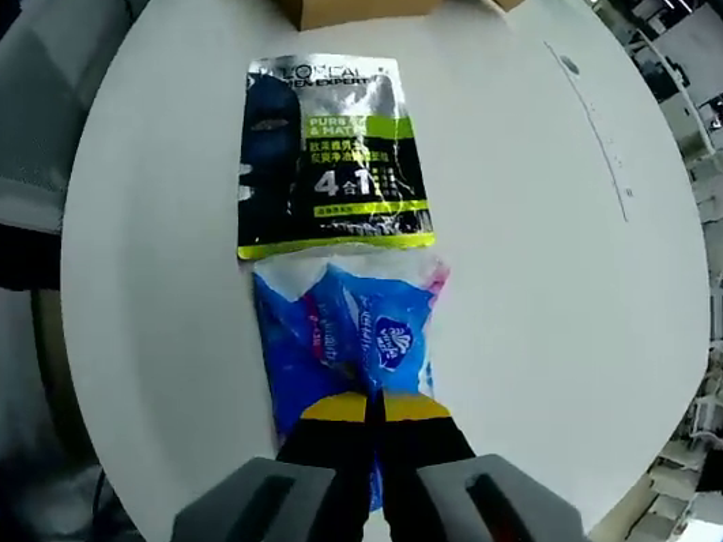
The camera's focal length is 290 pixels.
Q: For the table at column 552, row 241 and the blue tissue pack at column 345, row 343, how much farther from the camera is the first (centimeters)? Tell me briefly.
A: 9.3 cm more distance.
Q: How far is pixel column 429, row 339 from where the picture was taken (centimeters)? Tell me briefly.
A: Maybe 17.4 cm.
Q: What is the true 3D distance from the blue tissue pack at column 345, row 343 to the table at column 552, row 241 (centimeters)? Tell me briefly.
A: Just about 19.6 cm.
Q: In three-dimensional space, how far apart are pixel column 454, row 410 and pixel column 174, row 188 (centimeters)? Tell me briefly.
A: Estimated: 24.0 cm.
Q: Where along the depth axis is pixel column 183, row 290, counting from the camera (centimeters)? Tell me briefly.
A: Depth: 15.3 cm.
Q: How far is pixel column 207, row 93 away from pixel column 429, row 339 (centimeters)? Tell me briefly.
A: Around 24.4 cm.
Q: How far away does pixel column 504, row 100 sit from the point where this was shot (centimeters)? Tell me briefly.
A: Somewhere near 21.2 cm.
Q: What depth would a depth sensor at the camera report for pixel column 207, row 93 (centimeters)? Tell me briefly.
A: Depth: 16.9 cm.
